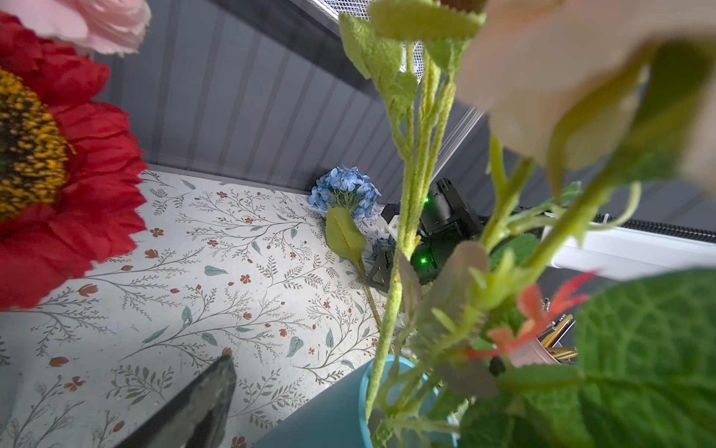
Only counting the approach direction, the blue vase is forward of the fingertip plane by 19 mm.
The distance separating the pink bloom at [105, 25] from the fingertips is 156 mm.
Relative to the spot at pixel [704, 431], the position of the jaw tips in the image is higher.
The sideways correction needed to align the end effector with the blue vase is 16 mm to the left.
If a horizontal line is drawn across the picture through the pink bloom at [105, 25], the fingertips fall below it.
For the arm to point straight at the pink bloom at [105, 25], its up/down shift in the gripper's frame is 108 mm up.
